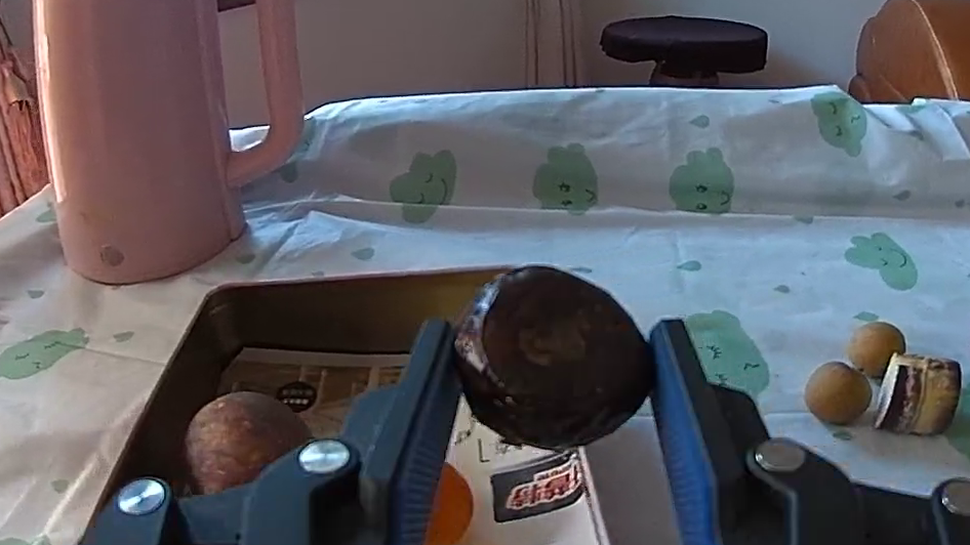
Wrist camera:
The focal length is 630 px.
**Question:** Tell me if the dark round fruit at column 548, row 367 is wider than 2.4 centimetres. (yes/no)
**Answer:** yes

**Question:** Could you figure out which of the tin at column 203, row 330 and the dark round fruit at column 548, row 367 is farther away? Reply in plain English.
**Answer:** That's the tin.

**Question:** How far is the dark round fruit at column 548, row 367 to the tin at column 203, row 330? Reply in plain English.
**Answer:** About 19.8 centimetres.

